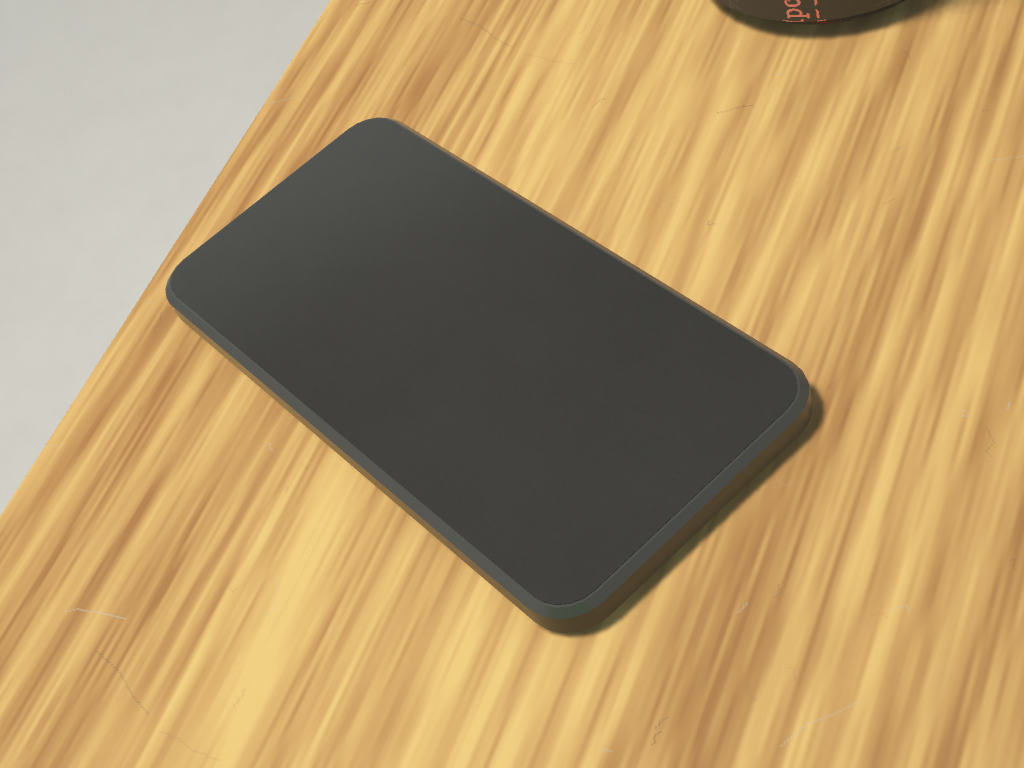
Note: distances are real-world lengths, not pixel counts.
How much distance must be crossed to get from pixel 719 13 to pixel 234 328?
0.465 feet

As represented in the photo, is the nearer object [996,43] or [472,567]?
[472,567]

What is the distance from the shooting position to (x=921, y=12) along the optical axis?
15.21 inches

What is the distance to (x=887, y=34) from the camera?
38.5 cm

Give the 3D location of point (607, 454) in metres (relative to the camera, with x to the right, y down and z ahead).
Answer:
(0.018, 0.014, 0.319)

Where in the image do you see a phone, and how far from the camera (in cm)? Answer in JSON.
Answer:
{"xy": [491, 368], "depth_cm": 34.1}

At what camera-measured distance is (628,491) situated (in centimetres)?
31.2

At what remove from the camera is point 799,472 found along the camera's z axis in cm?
31.5

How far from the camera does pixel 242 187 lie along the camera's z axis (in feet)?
1.357

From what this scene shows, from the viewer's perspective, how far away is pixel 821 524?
12.06 inches

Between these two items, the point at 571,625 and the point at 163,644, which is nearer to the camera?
the point at 571,625

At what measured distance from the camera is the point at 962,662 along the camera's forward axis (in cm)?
28.1

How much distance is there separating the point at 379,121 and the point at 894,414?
0.152 meters

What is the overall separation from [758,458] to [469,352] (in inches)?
2.67

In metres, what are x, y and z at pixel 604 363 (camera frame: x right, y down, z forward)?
(0.019, -0.004, 0.334)

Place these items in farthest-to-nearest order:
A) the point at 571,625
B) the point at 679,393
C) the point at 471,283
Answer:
the point at 471,283 → the point at 679,393 → the point at 571,625

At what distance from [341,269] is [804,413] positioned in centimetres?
11.4

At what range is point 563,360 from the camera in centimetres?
33.8
